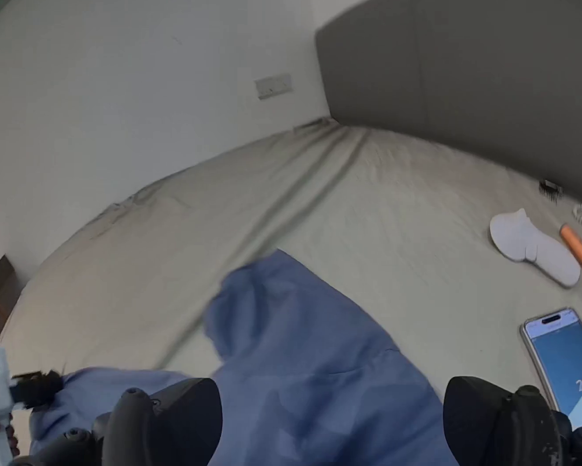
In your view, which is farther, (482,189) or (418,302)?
(482,189)

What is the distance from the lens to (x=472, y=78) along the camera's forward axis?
37.9 centimetres

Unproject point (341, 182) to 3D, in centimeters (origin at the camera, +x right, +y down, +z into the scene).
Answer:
(10.2, -10.7, 50.5)

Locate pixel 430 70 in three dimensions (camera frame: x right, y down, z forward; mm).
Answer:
(327, -431, 487)

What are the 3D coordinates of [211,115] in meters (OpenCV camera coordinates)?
(-0.406, -0.581, 1.134)

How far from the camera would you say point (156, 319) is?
31.7 centimetres

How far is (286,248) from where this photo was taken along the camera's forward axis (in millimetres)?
363

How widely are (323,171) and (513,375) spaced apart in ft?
1.74

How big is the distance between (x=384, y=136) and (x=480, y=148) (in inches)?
13.31

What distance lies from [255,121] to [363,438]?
1308 millimetres

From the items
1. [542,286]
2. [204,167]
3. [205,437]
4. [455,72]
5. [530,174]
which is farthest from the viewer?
[204,167]

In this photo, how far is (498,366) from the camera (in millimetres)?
135

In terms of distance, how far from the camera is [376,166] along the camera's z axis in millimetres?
538

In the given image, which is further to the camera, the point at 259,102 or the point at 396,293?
the point at 259,102

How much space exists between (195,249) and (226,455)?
361 millimetres

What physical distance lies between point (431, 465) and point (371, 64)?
98.2 centimetres

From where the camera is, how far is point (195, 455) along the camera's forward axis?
6.2cm

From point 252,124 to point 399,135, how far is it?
76.9 centimetres

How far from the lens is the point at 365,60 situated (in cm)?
73.5

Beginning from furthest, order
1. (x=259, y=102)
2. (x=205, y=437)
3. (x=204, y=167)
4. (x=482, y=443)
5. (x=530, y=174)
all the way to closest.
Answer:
(x=259, y=102) → (x=204, y=167) → (x=530, y=174) → (x=205, y=437) → (x=482, y=443)

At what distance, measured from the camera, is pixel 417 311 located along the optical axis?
0.695 ft

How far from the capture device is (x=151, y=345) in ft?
0.91

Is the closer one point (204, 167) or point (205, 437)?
point (205, 437)
